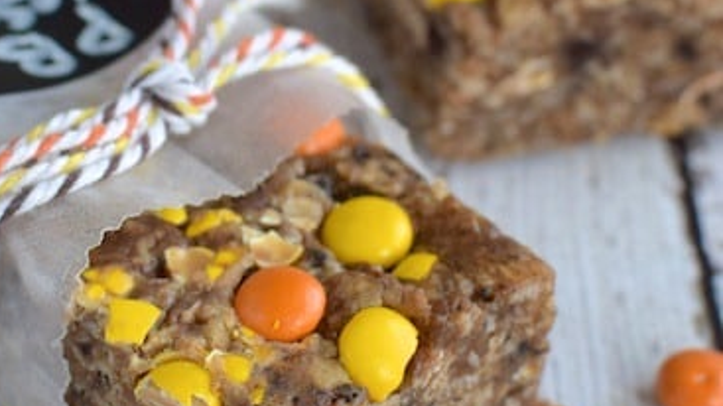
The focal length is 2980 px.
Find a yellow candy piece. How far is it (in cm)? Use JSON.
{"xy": [377, 349], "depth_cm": 33.5}
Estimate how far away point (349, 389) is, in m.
0.333
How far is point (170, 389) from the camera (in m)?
0.331
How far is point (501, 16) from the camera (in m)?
0.386
